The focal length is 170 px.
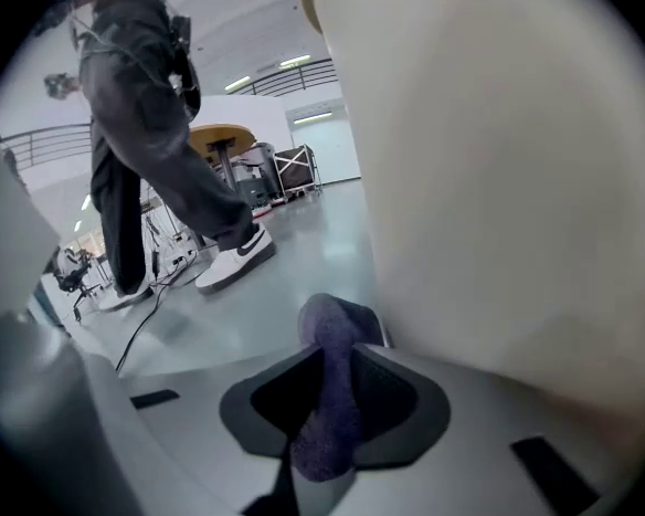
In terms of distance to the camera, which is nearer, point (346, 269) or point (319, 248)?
point (346, 269)

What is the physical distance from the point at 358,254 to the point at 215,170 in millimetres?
2047

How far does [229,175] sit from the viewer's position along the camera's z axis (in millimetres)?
1135

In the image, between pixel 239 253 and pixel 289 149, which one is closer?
pixel 239 253

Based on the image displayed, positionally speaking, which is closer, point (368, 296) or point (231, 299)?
point (368, 296)

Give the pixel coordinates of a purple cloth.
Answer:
(331, 382)

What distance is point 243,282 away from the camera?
1.590 feet

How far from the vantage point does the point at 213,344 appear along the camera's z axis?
0.908ft

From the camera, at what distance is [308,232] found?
31.63 inches

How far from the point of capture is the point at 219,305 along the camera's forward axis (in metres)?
0.400

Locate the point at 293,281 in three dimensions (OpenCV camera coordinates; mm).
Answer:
(-77, 60, 429)

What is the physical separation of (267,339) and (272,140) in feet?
11.687

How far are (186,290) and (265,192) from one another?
1.839 m

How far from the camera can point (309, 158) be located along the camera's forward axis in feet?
7.506

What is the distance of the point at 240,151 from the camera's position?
4.479ft

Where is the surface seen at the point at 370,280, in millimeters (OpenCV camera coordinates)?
(106, 49, 356)

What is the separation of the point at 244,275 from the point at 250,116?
11.966 ft

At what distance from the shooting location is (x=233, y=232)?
1.605 ft
